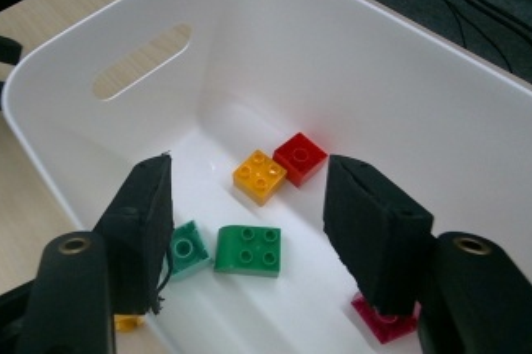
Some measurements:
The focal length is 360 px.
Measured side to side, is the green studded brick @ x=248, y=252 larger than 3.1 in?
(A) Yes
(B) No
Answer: B
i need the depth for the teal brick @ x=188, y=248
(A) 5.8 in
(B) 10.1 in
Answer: B
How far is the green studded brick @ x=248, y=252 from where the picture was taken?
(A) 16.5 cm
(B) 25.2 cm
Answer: B
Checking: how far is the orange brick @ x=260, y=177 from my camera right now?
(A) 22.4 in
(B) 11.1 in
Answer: B
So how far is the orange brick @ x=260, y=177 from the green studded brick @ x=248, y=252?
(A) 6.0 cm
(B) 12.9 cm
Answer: A
